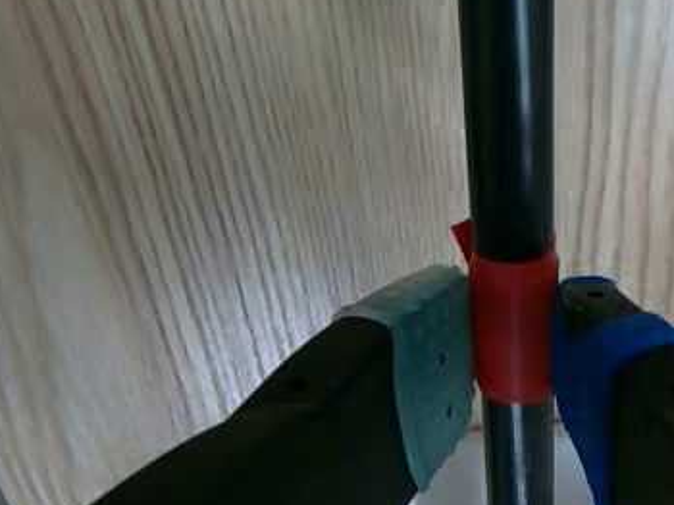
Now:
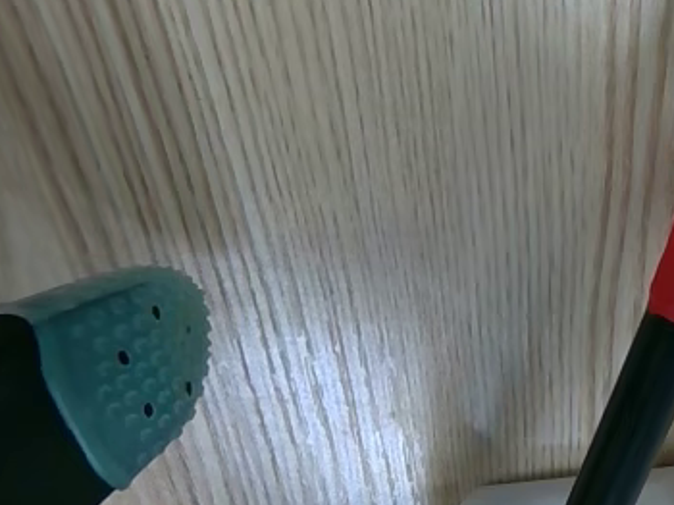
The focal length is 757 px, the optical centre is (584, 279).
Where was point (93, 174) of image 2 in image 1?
[104, 114]
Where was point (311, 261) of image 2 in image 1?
[307, 202]
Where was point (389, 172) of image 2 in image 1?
[382, 116]
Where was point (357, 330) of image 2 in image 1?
[350, 271]
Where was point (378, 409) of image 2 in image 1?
hidden
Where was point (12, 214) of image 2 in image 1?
[27, 152]
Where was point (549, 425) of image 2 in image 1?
hidden
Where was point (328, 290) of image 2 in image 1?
[324, 231]
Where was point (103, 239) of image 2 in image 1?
[112, 178]
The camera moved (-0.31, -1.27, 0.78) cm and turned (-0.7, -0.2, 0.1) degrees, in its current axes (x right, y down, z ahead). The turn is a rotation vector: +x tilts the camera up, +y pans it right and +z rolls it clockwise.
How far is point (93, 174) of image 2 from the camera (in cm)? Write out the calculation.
Same point in image 1: (104, 114)
Lens distortion: too large to triangulate
Depth by eye ≈ 11.6 cm
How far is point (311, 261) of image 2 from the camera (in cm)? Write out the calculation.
Same point in image 1: (307, 202)
Lens distortion: small
Without the rotation = (307, 202) rotated by (0.7, 0.2, -0.1) degrees = (309, 193)
Shift in y = 193 − 261 = -68 px
Pixels from centre = 193 − 279 = -86 px
Depth = (focal length × move down − pixels from centre × move ahead) / shift = (757 × (-1.27) − (-86) × 0.78) / (-68) = (-961.39 − (-67.08)) / (-68) = -894.31 / (-68) = 13.2 cm
